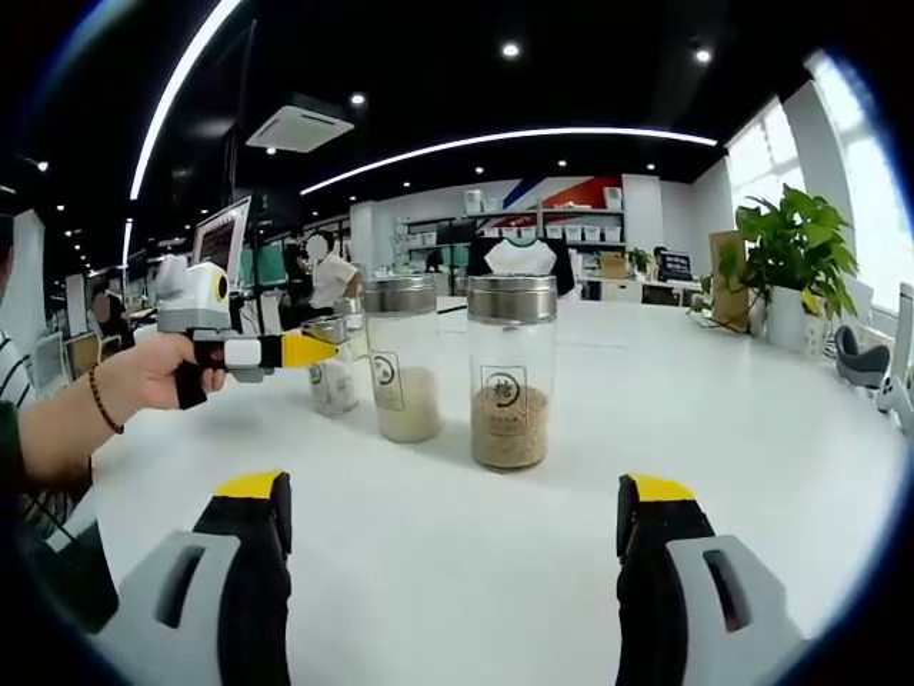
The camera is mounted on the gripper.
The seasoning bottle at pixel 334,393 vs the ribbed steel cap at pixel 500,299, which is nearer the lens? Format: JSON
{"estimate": "ribbed steel cap"}
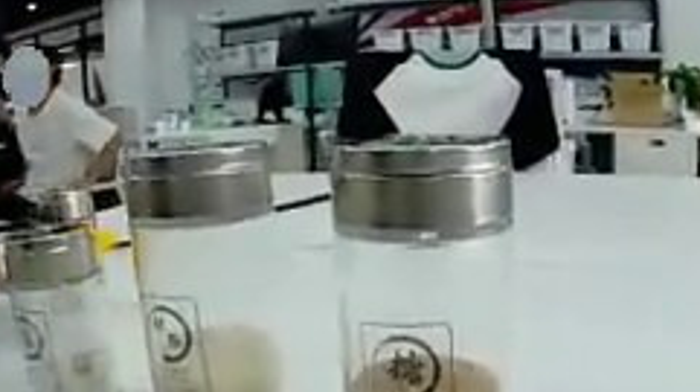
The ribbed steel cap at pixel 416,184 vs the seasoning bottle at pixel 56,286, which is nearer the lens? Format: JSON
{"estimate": "ribbed steel cap"}
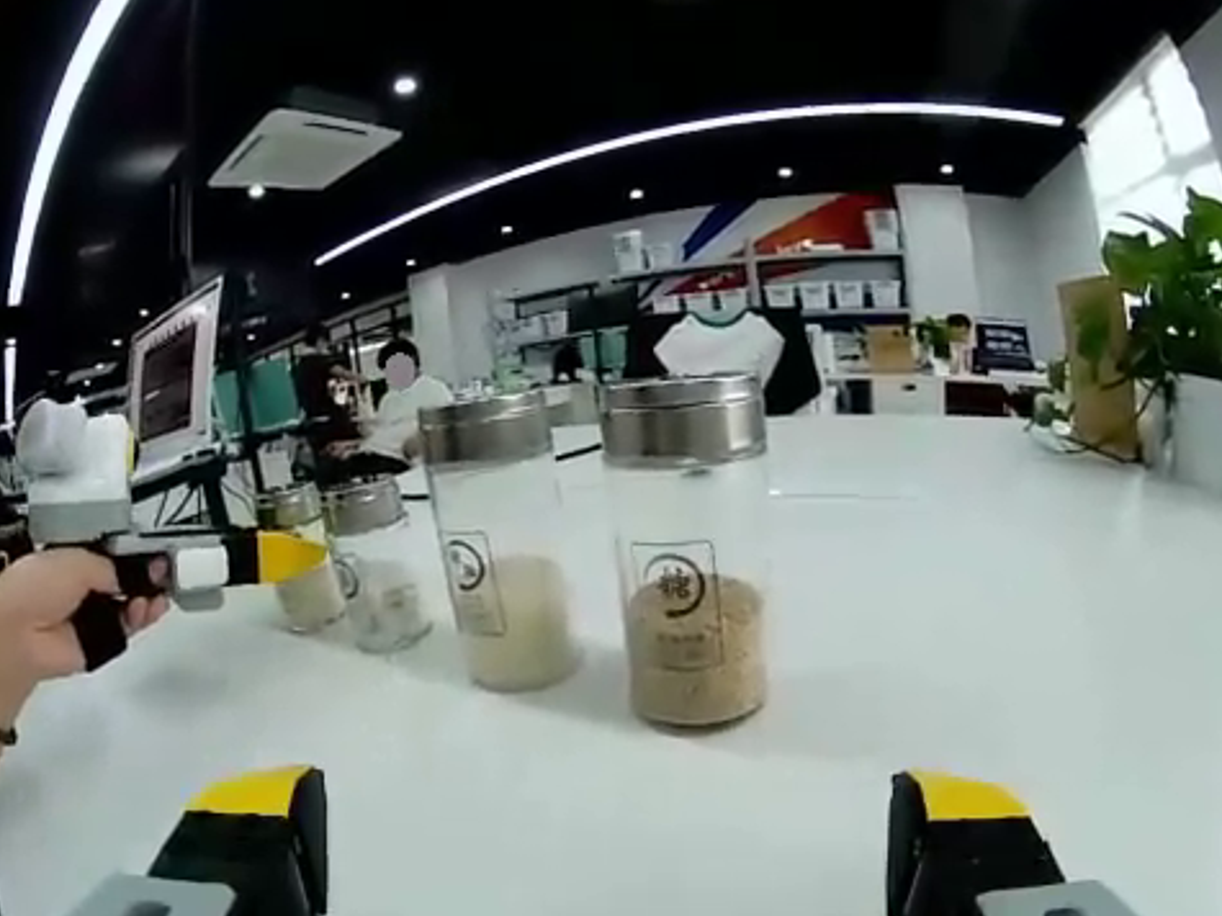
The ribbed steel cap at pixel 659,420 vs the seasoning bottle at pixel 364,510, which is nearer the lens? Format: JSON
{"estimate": "ribbed steel cap"}
